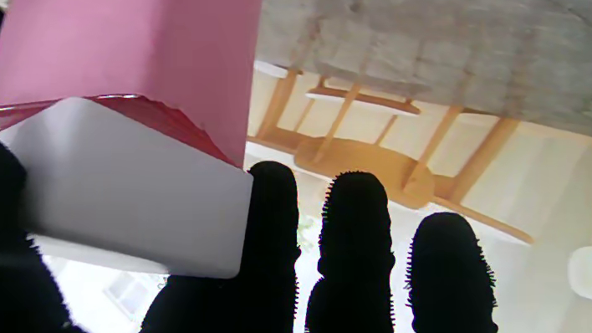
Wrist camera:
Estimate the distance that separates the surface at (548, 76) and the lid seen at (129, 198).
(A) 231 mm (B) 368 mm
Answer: B
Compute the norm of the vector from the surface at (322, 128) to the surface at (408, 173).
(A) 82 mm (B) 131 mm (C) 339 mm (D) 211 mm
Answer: B
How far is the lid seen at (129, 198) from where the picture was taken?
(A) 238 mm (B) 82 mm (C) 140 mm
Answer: B
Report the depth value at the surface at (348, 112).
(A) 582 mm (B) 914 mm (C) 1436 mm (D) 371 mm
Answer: A
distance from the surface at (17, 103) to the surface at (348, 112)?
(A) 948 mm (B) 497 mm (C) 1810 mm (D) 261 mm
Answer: B
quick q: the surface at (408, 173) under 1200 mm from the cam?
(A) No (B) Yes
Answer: B
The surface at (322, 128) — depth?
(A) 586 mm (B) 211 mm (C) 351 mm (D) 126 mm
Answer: A
